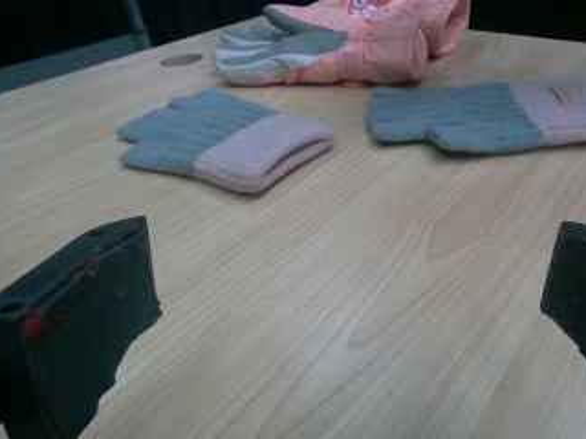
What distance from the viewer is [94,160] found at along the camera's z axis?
0.288 m

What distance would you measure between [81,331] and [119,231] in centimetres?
2.3

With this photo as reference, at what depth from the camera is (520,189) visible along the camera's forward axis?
21.0 centimetres

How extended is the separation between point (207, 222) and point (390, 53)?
0.204 metres

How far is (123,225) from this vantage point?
0.289ft

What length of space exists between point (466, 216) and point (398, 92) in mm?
145

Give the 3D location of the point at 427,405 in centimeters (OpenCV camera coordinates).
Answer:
(4.4, 6.0, 12.6)

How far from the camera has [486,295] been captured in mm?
157

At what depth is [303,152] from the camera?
0.248 meters

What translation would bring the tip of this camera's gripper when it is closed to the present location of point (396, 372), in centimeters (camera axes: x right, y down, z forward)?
(2.1, 4.6, 2.3)

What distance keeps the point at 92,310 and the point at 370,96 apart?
0.991ft

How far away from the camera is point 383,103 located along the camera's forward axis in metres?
0.291

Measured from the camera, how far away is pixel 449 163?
237 millimetres

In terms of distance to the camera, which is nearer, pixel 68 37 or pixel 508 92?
pixel 508 92

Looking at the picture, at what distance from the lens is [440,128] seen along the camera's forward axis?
0.244 metres

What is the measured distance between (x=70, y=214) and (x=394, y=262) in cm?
18.5

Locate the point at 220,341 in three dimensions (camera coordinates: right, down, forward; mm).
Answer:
(-28, 47, 155)

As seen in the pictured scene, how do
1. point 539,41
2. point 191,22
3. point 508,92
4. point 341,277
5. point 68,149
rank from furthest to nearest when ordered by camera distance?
point 191,22 → point 539,41 → point 68,149 → point 508,92 → point 341,277

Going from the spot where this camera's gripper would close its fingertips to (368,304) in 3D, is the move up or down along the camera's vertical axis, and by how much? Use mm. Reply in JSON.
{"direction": "down", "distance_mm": 27}

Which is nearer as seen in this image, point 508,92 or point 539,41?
point 508,92

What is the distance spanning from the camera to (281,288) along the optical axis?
0.569 ft

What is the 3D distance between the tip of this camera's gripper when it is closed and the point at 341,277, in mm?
64

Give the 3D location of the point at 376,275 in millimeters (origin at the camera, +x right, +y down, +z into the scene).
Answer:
(37, 25, 173)

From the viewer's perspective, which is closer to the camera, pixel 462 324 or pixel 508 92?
pixel 462 324

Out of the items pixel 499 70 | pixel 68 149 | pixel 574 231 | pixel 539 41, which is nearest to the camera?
pixel 574 231

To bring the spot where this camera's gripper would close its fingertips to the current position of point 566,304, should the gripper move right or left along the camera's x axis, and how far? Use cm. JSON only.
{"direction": "right", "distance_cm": 4.2}
